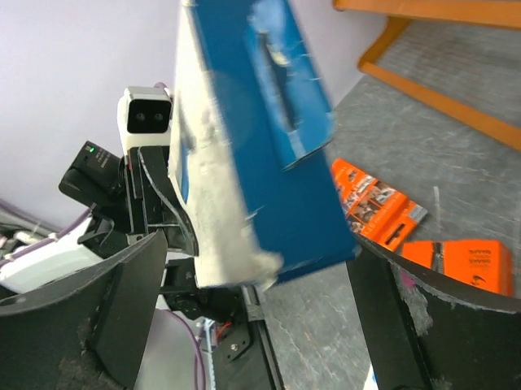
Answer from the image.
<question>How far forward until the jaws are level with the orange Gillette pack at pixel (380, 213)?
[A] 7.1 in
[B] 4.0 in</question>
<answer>[A]</answer>
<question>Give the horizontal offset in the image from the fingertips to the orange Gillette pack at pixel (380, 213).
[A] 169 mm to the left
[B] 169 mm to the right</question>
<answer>[B]</answer>
